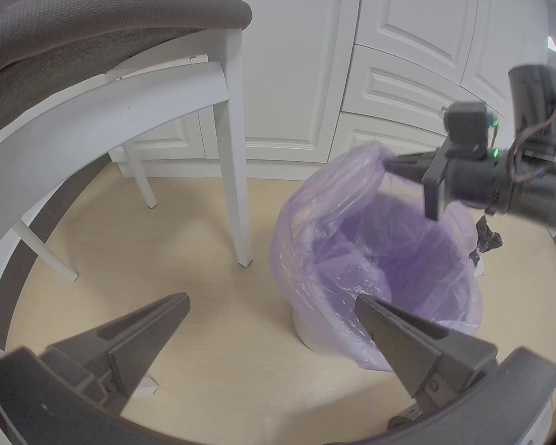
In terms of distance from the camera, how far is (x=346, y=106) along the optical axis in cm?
42.5

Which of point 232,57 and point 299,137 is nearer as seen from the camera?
point 232,57

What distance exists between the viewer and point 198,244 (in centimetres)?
43.9

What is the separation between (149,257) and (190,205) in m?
0.200

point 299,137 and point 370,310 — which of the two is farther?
point 299,137

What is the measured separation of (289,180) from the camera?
0.637 m

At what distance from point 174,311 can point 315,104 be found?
52.4cm

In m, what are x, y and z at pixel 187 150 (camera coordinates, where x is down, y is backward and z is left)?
(-0.230, -0.515, 0.294)

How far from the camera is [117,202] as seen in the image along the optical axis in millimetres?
501

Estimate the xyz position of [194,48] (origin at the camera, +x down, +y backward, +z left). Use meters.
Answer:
(-0.167, -0.118, 0.080)

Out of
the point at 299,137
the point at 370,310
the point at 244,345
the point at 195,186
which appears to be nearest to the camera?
the point at 370,310

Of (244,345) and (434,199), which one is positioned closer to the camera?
(434,199)

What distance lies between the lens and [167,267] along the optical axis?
387 mm

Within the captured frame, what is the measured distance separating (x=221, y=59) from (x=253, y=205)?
1.437 ft

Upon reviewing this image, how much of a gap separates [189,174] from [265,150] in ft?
0.966

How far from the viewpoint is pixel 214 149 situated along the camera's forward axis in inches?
20.53

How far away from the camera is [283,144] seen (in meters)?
0.522

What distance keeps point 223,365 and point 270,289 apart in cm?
18.1

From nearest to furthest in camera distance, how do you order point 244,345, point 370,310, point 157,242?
point 370,310
point 244,345
point 157,242

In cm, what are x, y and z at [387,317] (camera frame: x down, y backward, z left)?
(4.1, -6.7, -4.7)

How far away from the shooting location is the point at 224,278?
390 mm

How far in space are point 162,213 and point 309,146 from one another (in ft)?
1.639

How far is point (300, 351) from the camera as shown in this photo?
30.8cm
